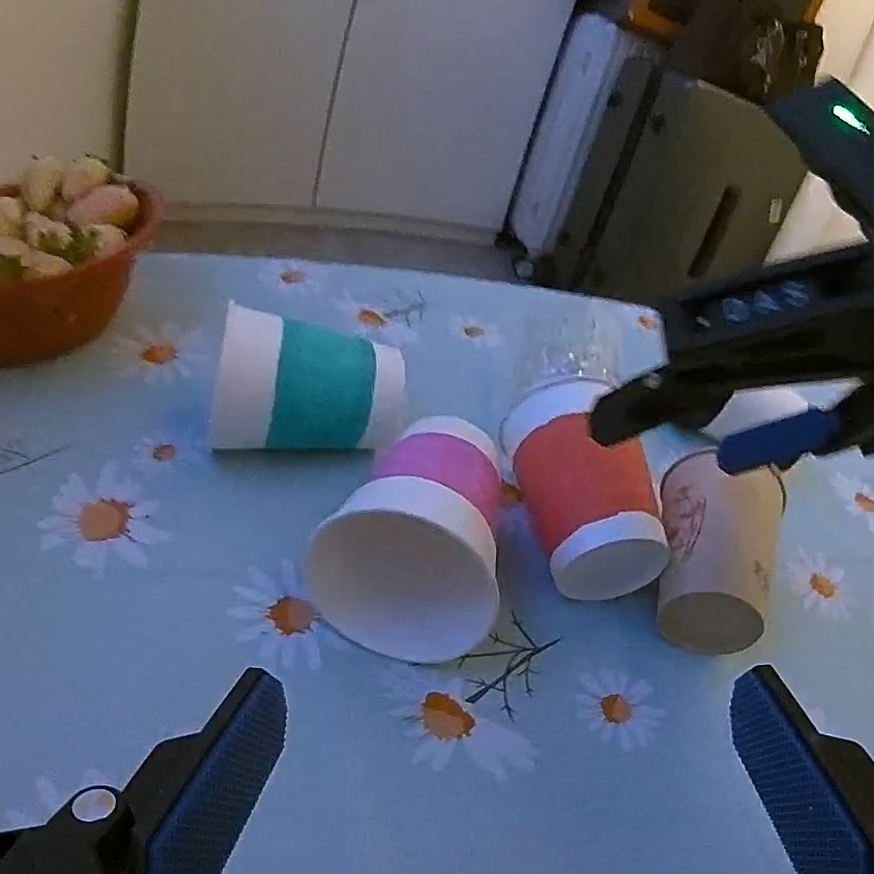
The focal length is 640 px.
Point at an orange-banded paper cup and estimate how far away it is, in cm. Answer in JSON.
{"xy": [592, 507], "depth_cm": 27.4}
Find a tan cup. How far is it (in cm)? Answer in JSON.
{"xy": [719, 521], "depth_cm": 28.7}
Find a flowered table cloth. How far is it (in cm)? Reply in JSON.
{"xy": [506, 839], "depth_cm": 21.0}
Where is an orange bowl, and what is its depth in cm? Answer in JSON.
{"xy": [29, 320], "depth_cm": 26.5}
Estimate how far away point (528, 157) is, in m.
1.473
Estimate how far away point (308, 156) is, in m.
1.326
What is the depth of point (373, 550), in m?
0.220
